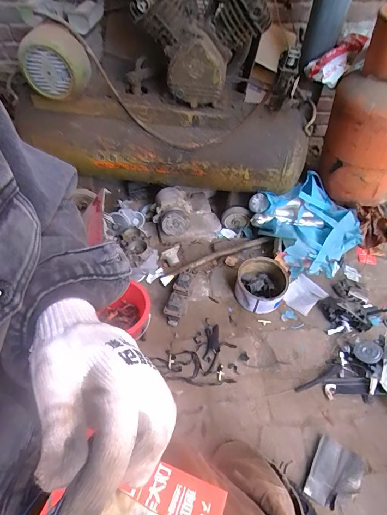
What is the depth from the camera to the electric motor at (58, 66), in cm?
84.2
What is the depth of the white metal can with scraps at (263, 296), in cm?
99.3
